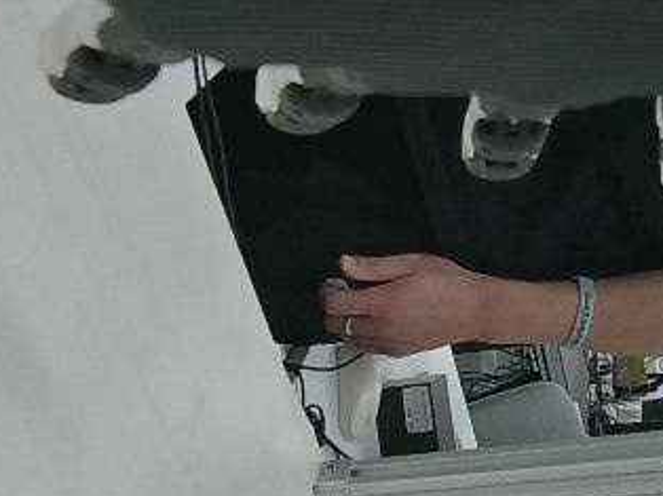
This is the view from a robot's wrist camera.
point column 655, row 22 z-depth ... 8.3 cm
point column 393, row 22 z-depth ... 9.0 cm
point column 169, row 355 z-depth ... 52.3 cm
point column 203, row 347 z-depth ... 55.9 cm
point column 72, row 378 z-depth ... 44.3 cm
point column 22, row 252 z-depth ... 42.6 cm
